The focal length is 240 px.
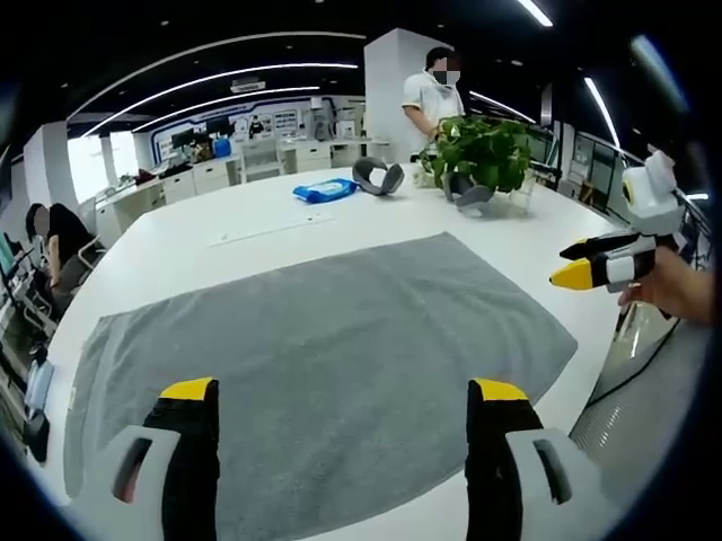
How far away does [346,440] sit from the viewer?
0.520ft

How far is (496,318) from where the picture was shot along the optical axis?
264 mm

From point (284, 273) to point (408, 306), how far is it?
0.624 feet

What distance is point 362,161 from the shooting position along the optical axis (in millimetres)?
706

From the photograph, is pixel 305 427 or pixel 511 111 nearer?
pixel 305 427

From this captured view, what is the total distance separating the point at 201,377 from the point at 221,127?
6.26m

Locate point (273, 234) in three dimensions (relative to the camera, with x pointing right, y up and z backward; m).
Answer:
(-0.162, 0.081, -0.473)

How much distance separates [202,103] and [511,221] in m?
6.54

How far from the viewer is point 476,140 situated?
1.724 feet

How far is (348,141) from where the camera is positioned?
2746mm

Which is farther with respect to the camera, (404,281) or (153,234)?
(153,234)

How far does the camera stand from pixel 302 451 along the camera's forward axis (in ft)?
0.49

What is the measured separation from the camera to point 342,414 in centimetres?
17.9

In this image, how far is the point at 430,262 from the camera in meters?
0.38

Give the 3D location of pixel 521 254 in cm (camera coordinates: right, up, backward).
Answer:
(35.5, 4.2, -40.5)

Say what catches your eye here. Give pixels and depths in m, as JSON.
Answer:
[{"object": "grey towel", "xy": [327, 361], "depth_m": 0.227}, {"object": "white worktop", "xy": [226, 225], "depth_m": 0.532}]

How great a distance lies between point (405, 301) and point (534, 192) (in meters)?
1.21

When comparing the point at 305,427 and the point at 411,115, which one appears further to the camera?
the point at 411,115
